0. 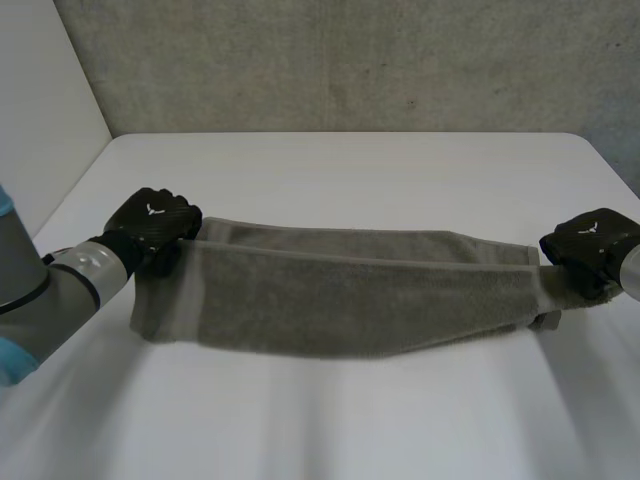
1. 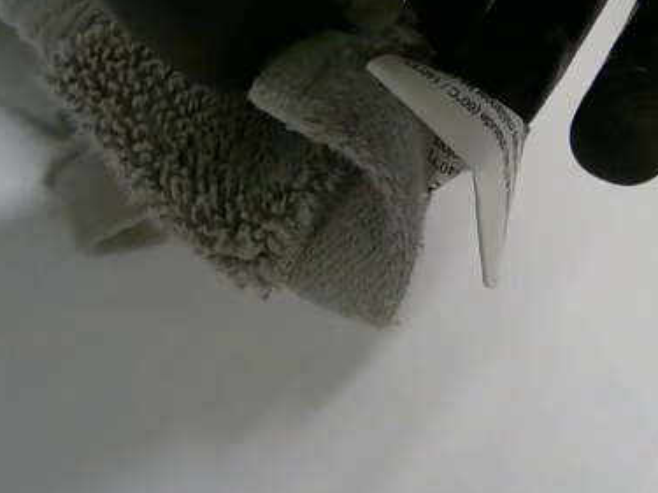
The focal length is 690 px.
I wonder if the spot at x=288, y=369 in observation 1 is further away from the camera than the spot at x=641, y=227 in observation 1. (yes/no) No.
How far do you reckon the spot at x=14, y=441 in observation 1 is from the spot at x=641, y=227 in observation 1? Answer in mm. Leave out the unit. 281
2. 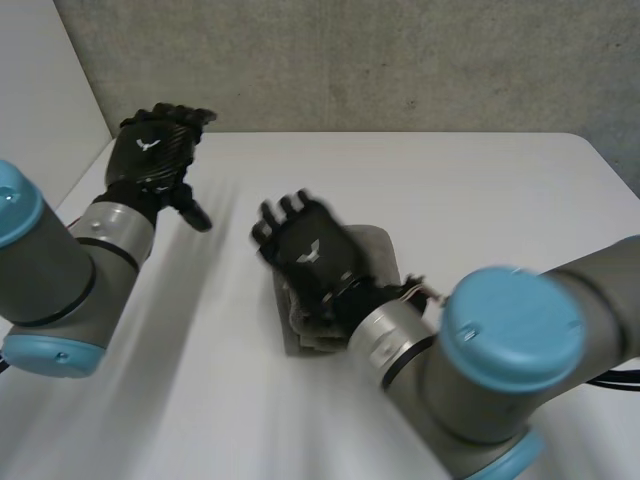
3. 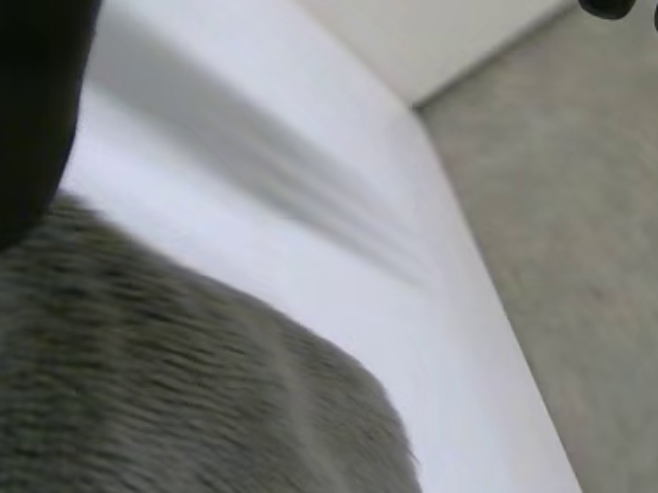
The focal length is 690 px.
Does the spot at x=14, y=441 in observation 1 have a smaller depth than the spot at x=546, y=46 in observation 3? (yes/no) Yes.
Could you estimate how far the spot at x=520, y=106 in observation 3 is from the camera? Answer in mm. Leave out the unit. 846
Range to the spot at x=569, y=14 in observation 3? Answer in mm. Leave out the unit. 847
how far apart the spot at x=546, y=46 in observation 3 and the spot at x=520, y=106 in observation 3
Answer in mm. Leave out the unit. 90
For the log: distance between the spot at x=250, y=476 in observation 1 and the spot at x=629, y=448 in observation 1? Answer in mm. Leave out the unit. 164
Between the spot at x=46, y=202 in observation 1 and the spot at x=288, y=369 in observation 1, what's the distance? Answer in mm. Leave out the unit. 82
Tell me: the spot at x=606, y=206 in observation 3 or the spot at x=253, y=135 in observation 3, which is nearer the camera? spot at x=253, y=135 in observation 3
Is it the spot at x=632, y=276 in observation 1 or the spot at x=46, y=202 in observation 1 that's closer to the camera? spot at x=46, y=202 in observation 1
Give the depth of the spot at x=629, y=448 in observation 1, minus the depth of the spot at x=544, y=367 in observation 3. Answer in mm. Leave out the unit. -438
